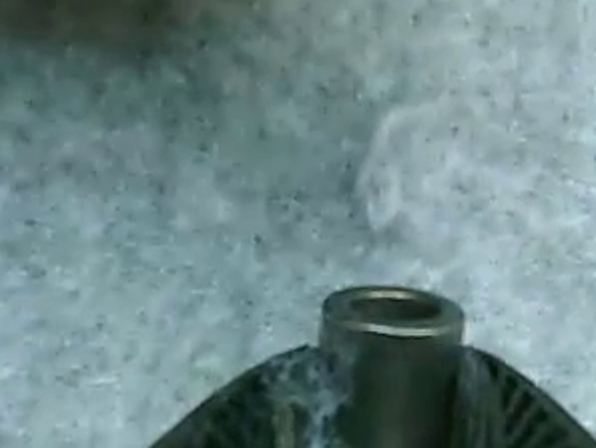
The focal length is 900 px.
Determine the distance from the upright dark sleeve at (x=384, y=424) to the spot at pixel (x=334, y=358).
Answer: 1.0 centimeters
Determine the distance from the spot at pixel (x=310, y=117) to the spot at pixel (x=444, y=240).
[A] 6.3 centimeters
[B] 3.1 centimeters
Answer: B
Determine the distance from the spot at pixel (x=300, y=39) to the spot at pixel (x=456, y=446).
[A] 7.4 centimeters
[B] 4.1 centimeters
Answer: A
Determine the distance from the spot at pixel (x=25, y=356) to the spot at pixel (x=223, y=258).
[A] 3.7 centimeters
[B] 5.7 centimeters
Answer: A
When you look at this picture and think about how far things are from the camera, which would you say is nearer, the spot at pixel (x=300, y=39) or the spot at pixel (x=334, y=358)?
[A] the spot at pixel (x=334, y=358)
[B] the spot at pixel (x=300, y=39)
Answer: A
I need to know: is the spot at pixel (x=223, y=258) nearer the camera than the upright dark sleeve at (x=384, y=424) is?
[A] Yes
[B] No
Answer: B
